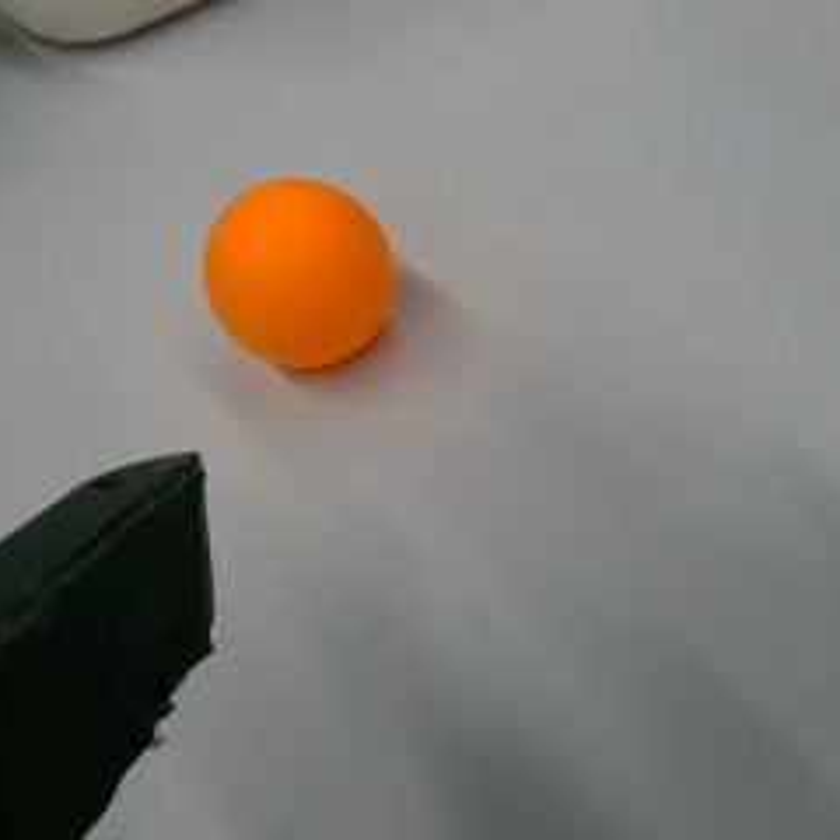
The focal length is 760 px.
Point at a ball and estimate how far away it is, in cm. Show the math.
Pixel: (299, 271)
Edges: (204, 274), (393, 274)
Span in pixels = 393 - 204 = 189 px
Real span ≈ 3.8 cm
Distance = focal length · real span / span in pixels = 760 · 3.8 / 189 = 15.3 cm
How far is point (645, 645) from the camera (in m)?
0.131
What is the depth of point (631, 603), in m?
0.135
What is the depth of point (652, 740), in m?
0.122
